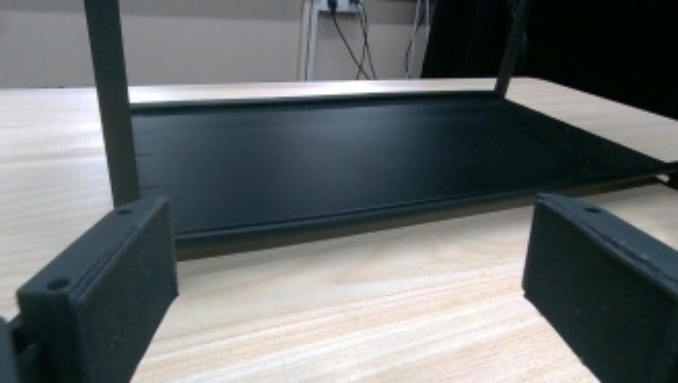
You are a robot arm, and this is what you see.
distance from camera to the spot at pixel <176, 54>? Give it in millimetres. 1414 mm from the camera.
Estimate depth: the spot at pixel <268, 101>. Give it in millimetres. It's roughly 441 mm from the lens.
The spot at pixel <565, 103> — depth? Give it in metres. Estimated at 0.630 m.
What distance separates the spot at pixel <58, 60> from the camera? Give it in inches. It's roughly 50.7 in from the lens.
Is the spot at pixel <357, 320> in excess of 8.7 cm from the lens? Yes
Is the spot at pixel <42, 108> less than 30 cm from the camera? No
